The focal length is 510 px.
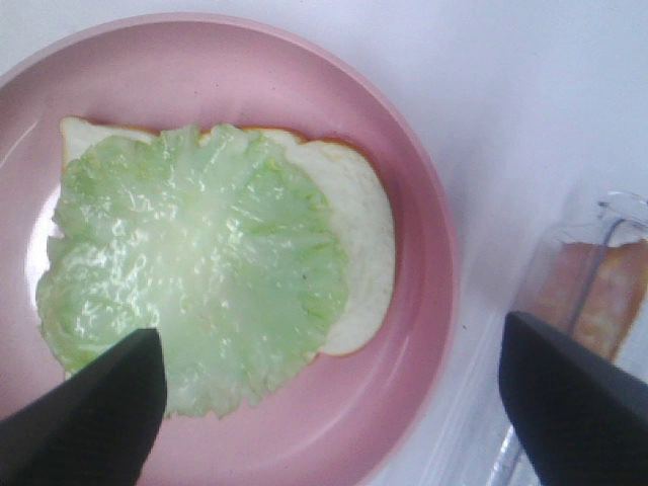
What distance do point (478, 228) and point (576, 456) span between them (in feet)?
0.516

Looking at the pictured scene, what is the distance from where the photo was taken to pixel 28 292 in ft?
0.677

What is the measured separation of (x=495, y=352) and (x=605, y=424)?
0.562 ft

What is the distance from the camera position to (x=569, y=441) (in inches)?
3.63

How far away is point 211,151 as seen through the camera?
19.3 cm

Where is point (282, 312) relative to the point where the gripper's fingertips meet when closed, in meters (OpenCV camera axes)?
(-0.016, 0.003, 0.078)

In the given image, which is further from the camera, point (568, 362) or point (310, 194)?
point (310, 194)

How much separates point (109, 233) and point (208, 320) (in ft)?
0.161

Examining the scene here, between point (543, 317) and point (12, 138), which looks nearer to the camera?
point (12, 138)

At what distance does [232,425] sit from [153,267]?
82mm

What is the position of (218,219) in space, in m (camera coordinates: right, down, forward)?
(-0.040, -0.002, 0.193)

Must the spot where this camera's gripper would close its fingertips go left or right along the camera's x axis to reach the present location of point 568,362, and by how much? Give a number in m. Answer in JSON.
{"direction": "right", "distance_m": 0.044}

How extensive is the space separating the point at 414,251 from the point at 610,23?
0.146m

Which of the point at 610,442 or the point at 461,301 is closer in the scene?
the point at 610,442

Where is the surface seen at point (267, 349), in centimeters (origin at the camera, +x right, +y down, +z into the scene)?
(-2.2, 5.0, 20.2)

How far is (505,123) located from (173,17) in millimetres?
152

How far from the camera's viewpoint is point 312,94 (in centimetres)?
21.2

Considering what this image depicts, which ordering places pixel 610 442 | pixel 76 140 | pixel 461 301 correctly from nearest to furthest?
1. pixel 610 442
2. pixel 76 140
3. pixel 461 301

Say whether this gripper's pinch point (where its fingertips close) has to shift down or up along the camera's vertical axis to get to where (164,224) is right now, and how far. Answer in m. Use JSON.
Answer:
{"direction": "up", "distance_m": 0.032}

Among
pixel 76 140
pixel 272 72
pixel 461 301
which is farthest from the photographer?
pixel 461 301

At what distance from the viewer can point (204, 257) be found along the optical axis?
19.3cm

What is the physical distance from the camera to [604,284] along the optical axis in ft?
0.598

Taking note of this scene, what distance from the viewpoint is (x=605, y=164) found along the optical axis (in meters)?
0.246

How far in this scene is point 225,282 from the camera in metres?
0.196

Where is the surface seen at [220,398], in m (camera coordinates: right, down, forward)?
(-0.042, 0.070, 0.206)

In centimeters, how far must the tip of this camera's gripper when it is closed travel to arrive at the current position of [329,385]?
11.5

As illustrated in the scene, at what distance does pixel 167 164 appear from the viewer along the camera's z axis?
0.191m
